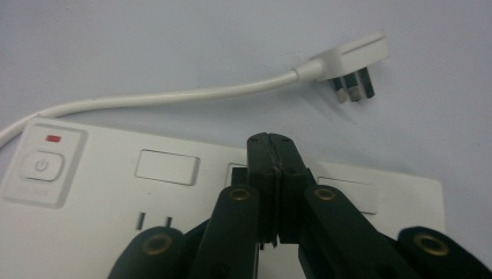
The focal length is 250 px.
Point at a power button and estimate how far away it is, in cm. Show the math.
Position in the image: (43, 163)
Edge pixels: (23, 163), (61, 169)
Apparent size = √((61 - 23)² + (169 - 163)²) = 38 px
Physical size ≈ 1.8 cm
Depth = focal length · physical size / apparent size = 250 · 1.8 / 38 = 11.8 cm
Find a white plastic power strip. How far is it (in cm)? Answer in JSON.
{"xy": [98, 183], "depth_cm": 12.0}
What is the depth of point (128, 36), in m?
0.17
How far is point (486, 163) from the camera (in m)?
0.15
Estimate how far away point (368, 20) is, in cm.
18.1
